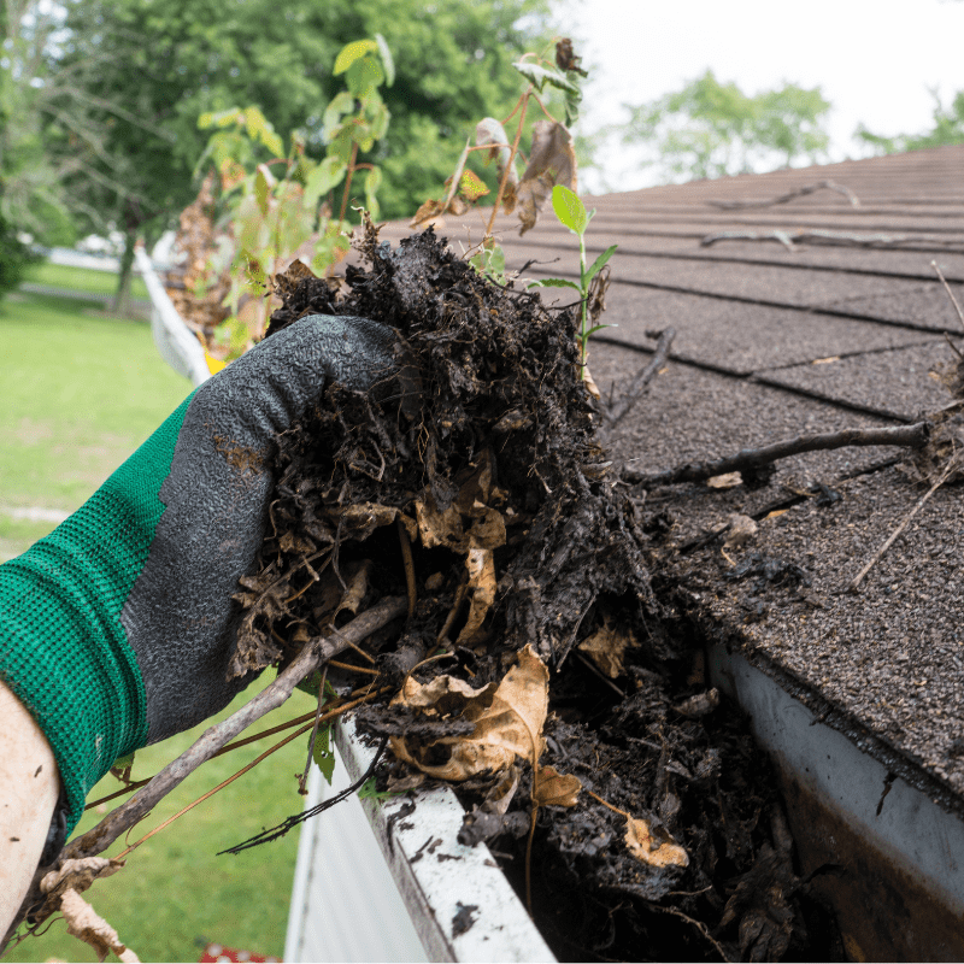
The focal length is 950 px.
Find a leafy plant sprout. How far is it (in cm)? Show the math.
Pixel: (295, 188)
Edge pixels: (209, 364), (377, 35)
Span in the image = √((377 − 209)² + (364 − 35)²) = 369 px
Actual span ≈ 25.2 cm
Distance = focal length × actual span / span in the image = 950 × 25.2 / 369 = 64.9 cm
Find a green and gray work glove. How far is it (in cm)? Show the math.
Pixel: (154, 563)
Edge pixels: (37, 718), (336, 319)
Span in the image = √((336 − 37)² + (718 − 319)²) = 499 px
Actual span ≈ 15.6 cm
Distance = focal length × actual span / span in the image = 950 × 15.6 / 499 = 29.7 cm
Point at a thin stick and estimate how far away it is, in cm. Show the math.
Pixel: (230, 729)
Edge pixels: (57, 864), (399, 595)
Span in the image = √((399 − 57)² + (864 − 595)²) = 435 px
Actual span ≈ 12.8 cm
Distance = focal length × actual span / span in the image = 950 × 12.8 / 435 = 28.0 cm
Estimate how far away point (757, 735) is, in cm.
29.5
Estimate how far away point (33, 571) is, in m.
0.289
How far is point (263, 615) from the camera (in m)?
0.307
